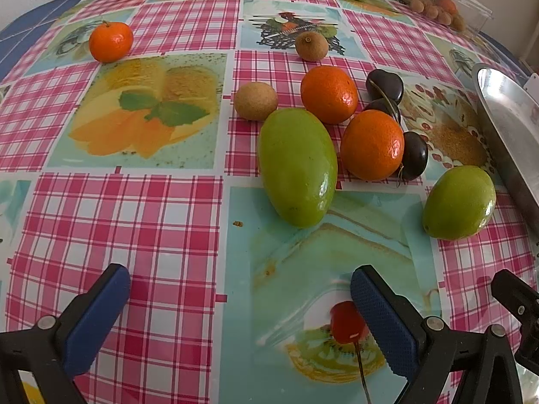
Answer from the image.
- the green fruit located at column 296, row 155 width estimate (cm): 3.3
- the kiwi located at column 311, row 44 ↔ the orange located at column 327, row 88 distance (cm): 6.3
